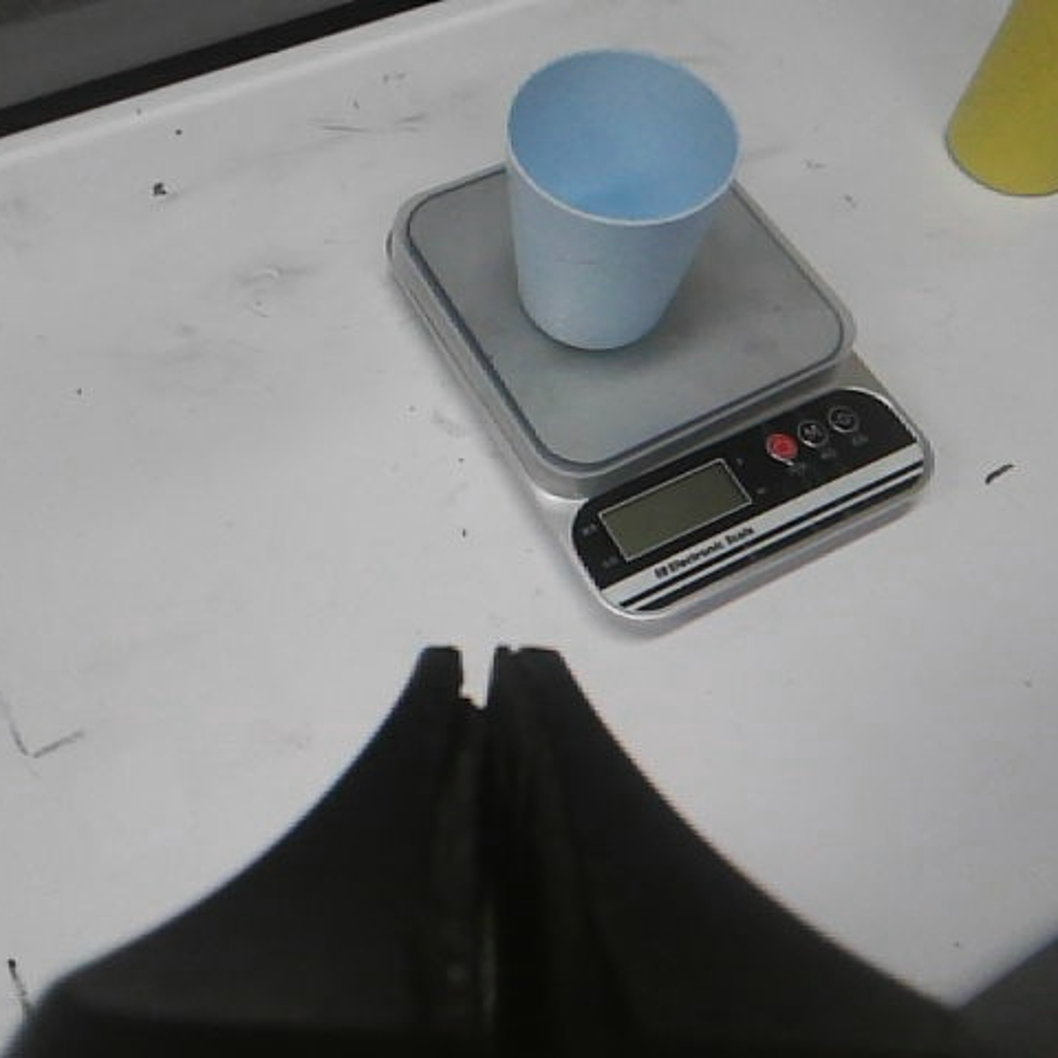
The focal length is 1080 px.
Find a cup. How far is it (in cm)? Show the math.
Pixel: (620, 137)
Edges: (622, 51), (622, 344)
Span in the image = 344 - 51 = 293 px
True span ≈ 9.9 cm
Distance from the camera = focal length * true span / span in the image = 1080 * 9.9 / 293 = 36.5 cm
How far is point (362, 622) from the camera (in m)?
0.39
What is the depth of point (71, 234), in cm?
47.1
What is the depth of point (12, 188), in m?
0.48
